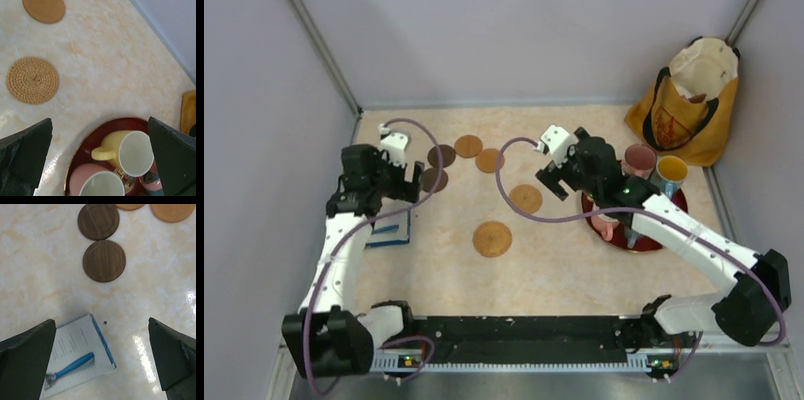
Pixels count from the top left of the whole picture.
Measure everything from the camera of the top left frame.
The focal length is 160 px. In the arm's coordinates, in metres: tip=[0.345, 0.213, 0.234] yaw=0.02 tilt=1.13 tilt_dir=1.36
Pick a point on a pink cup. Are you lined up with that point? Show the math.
Pink cup: pixel (96, 181)
Spot straight below the gripper: (57, 127)
Offset right in the image ≈ 0.085 m
Offset up in the image ≈ -0.113 m
Image right, in the arm's axes = (cos(yaw), sin(yaw)) = (cos(0.02), sin(0.02)) = (1.000, 0.020)
Image up, in the arm's axes = (-sin(yaw), cos(yaw)) = (-0.020, 1.000)
Move = offset right × image right + offset up × image up = 0.085 × (1.000, 0.020) + (-0.113) × (-0.020, 1.000) = (0.087, -0.111) m
Goal = tip + move = (0.345, 0.213) + (0.087, -0.111) = (0.432, 0.102) m
Length of the move = √(0.087² + (-0.111)²) = 0.141 m
Lined up (within 0.02 m)? 0.141 ≥ 0.02, so no
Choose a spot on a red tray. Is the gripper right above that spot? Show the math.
Red tray: pixel (81, 149)
Spot straight below the gripper: (57, 127)
Offset right in the image ≈ 0.052 m
Offset up in the image ≈ -0.046 m
Image right, in the arm's axes = (cos(yaw), sin(yaw)) = (cos(0.02), sin(0.02)) = (1.000, 0.020)
Image up, in the arm's axes = (-sin(yaw), cos(yaw)) = (-0.020, 1.000)
Move = offset right × image right + offset up × image up = 0.052 × (1.000, 0.020) + (-0.046) × (-0.020, 1.000) = (0.053, -0.045) m
Goal = tip + move = (0.345, 0.213) + (0.053, -0.045) = (0.398, 0.168) m
Length of the move = √(0.053² + (-0.045)²) = 0.070 m
Lined up (within 0.02 m)? 0.070 ≥ 0.02, so no
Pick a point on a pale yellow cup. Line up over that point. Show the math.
Pale yellow cup: pixel (131, 151)
Spot straight below the gripper: (57, 127)
Offset right in the image ≈ 0.144 m
Offset up in the image ≈ -0.050 m
Image right, in the arm's axes = (cos(yaw), sin(yaw)) = (cos(0.02), sin(0.02)) = (1.000, 0.020)
Image up, in the arm's axes = (-sin(yaw), cos(yaw)) = (-0.020, 1.000)
Move = offset right × image right + offset up × image up = 0.144 × (1.000, 0.020) + (-0.050) × (-0.020, 1.000) = (0.145, -0.047) m
Goal = tip + move = (0.345, 0.213) + (0.145, -0.047) = (0.490, 0.166) m
Length of the move = √(0.145² + (-0.047)²) = 0.152 m
Already lined up (within 0.02 m)? 0.152 ≥ 0.02, so no
